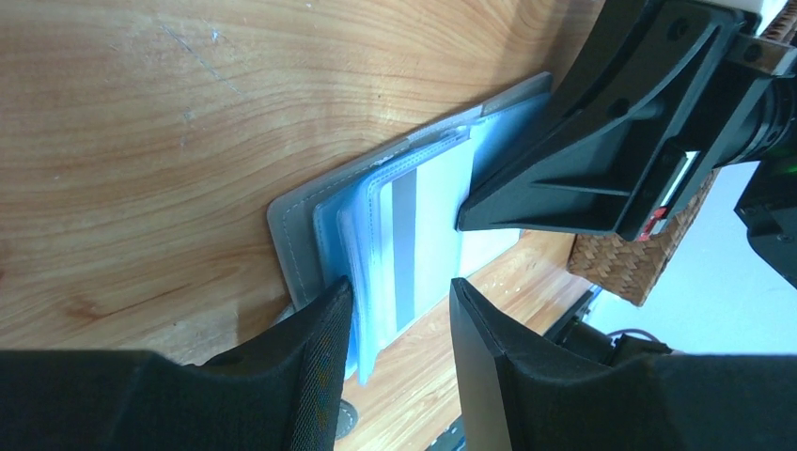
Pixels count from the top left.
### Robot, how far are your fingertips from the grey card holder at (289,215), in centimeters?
That's about 4.9 cm.

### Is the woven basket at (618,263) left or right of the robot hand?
I'd say right.

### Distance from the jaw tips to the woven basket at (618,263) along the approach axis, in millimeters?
Still 147 mm.

